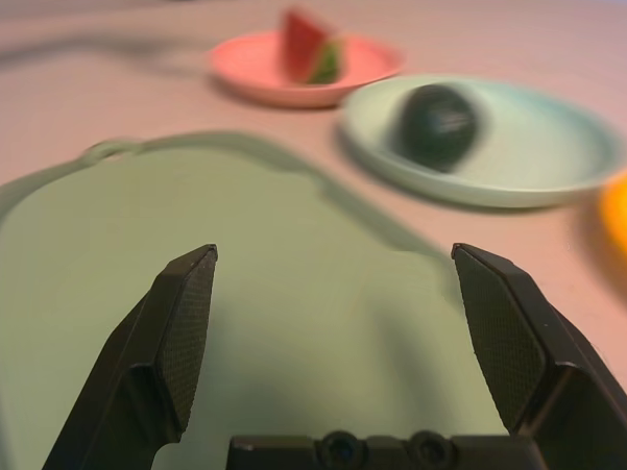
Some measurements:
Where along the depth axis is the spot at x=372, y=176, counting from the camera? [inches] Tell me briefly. Somewhere near 10.7 inches.
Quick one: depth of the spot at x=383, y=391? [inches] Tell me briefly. The camera is 6.1 inches from the spot at x=383, y=391.
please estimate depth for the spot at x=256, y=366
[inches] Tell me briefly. Depth: 6.3 inches.
